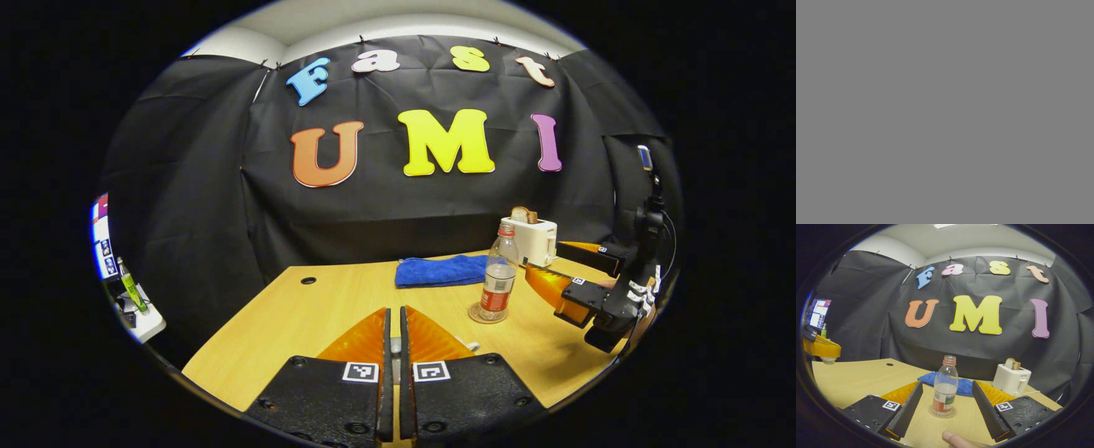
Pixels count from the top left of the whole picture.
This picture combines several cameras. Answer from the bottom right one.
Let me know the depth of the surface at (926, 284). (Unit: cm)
97.3 cm

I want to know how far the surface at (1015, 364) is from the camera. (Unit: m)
0.388 m

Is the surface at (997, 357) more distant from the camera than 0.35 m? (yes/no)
yes

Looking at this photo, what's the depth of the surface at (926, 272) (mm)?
1045 mm

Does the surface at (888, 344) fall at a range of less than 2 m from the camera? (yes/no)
yes

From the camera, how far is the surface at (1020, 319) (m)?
0.486 m

